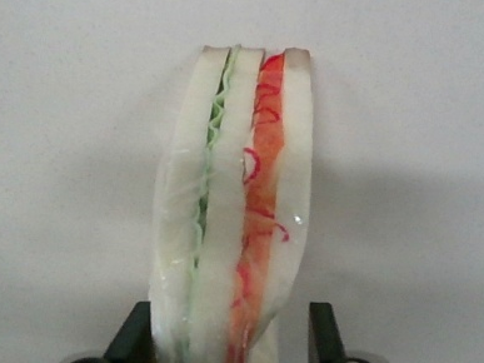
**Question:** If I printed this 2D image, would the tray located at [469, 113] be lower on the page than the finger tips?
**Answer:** No

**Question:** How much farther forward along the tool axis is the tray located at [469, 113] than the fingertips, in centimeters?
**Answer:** Roughly 7.5 cm

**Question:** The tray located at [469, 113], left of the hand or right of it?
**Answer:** Right

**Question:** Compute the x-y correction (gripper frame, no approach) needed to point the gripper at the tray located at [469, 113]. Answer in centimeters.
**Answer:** Right: 10.5 cm, up: 6.7 cm

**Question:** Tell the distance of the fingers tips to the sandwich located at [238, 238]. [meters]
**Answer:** Roughly 0.042 m

